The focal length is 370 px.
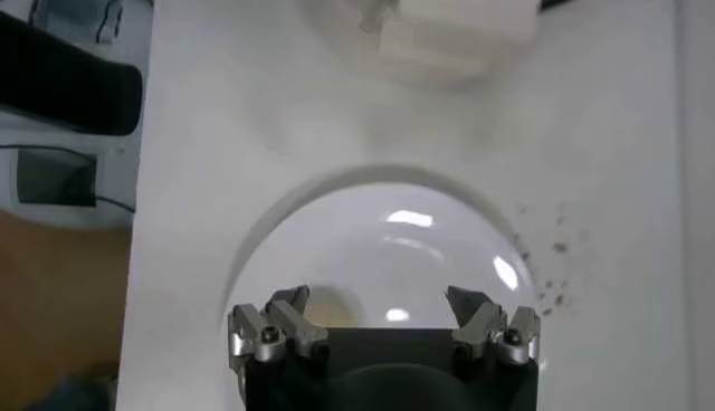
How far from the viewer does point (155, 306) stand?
356 mm

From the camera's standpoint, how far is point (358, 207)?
1.184 ft

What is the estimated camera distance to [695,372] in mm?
399

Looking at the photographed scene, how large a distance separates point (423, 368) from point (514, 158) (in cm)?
32.2

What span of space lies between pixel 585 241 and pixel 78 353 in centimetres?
124.9

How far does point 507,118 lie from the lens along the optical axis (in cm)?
40.5

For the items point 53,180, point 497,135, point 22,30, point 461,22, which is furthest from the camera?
point 53,180

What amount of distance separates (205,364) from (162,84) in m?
0.286

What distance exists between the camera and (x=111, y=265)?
3.370ft

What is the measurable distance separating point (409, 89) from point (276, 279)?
243 mm

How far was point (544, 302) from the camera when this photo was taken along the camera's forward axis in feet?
1.295

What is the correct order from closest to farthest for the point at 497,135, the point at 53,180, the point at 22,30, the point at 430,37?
1. the point at 430,37
2. the point at 497,135
3. the point at 22,30
4. the point at 53,180

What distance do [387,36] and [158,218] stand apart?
0.916 feet

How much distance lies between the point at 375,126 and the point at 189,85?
19.8cm

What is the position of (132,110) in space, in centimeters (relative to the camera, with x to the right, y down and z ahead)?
(-52.2, -22.1, 82.7)

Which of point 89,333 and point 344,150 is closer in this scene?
point 344,150

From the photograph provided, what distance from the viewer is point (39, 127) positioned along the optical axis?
2.550 ft

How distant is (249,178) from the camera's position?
0.374 metres

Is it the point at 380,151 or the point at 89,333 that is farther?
the point at 89,333

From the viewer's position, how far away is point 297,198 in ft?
1.238

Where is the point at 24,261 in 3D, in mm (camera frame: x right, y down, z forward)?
(-939, 152, 1010)

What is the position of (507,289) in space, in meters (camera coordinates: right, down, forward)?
(0.151, 0.085, 0.377)

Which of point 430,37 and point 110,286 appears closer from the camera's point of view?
point 430,37
